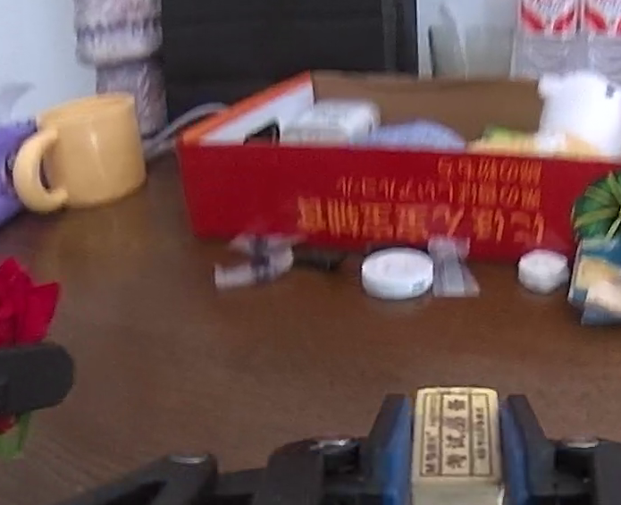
Is the white cap near (540, 270) less than 800 mm away from where the picture was taken?

yes

Out of the small cream eraser block near (455, 449) and the yellow mug near (91, 152), which one is the farther away?

Of the pair the small cream eraser block near (455, 449) and the yellow mug near (91, 152), the one farther out is the yellow mug.

Is it the case that the blue-yellow packet near (614, 290) lies farther from the camera than the white plush toy near (583, 112)?

no

distance from camera to the white round disc near (398, 274)?

The camera's distance to the white round disc near (398, 274) comes out to 371 mm.

The flower vase near (118, 13) is further than the open red box near (435, 210) by how much?

The depth of the flower vase near (118, 13) exceeds that of the open red box near (435, 210) by 314 mm.

